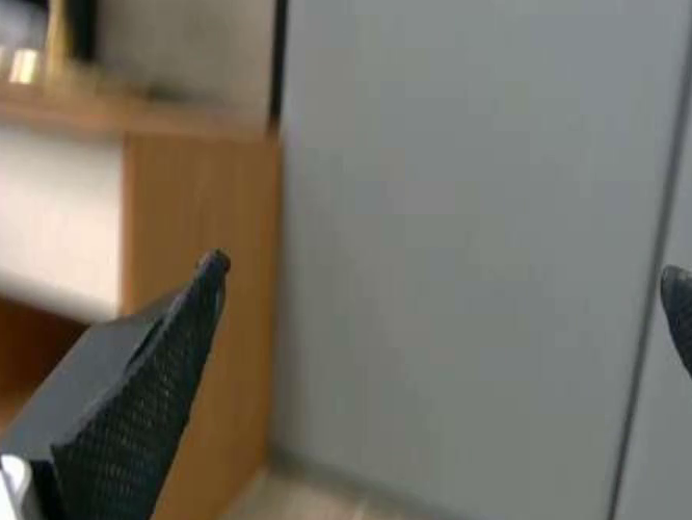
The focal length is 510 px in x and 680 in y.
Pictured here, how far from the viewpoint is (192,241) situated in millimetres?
627

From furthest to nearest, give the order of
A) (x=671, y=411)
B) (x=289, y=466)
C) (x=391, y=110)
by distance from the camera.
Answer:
(x=289, y=466), (x=391, y=110), (x=671, y=411)

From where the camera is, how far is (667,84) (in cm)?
55.8

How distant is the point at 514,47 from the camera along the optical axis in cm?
63.3

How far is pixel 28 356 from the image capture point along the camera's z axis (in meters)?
0.873

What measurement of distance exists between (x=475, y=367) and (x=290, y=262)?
0.312 m

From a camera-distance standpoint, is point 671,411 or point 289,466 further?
point 289,466

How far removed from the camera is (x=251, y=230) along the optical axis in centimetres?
74.2

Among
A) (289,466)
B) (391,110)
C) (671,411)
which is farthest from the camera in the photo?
(289,466)

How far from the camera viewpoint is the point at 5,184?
58.1 centimetres

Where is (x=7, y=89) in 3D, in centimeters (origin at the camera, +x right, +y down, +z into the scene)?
(-34.6, -13.1, 57.1)

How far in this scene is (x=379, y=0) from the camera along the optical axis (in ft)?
2.325

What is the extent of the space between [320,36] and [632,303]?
20.00 inches

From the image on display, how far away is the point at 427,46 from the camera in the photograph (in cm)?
68.4

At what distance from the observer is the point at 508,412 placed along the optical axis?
0.678 m

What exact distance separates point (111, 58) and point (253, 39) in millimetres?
284

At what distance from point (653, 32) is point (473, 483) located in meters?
0.499

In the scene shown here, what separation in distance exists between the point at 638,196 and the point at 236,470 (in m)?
0.637

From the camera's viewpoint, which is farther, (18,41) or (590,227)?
(18,41)

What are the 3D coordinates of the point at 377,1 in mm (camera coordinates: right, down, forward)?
(45, -267, 710)

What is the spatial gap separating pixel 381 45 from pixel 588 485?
0.532 metres

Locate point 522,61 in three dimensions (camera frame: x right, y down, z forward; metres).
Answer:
(0.224, -0.189, 0.630)

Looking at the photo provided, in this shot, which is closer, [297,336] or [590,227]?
[590,227]
